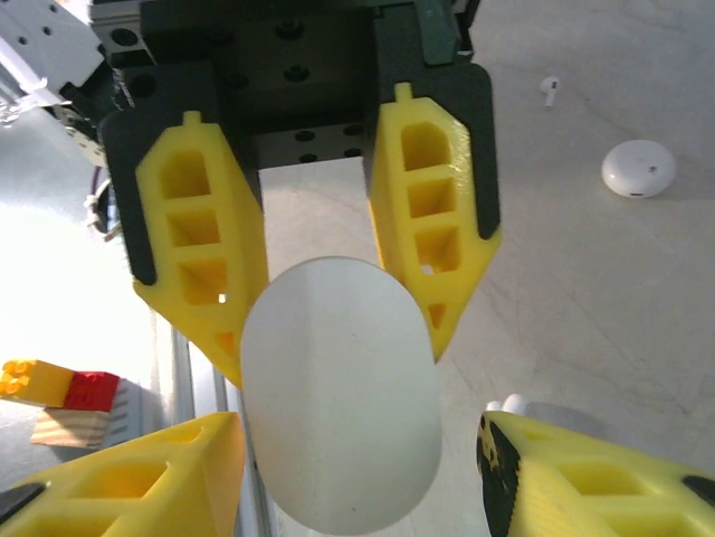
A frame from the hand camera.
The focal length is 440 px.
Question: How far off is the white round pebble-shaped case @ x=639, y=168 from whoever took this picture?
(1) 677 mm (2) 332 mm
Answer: 2

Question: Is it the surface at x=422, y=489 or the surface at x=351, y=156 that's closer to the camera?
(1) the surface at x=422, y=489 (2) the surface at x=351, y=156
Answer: 1

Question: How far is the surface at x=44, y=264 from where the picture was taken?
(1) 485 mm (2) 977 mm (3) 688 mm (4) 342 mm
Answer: 1

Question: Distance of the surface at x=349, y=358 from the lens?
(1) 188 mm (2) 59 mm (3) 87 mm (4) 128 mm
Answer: 3

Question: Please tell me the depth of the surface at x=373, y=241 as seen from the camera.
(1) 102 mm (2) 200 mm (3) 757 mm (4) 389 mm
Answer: 4

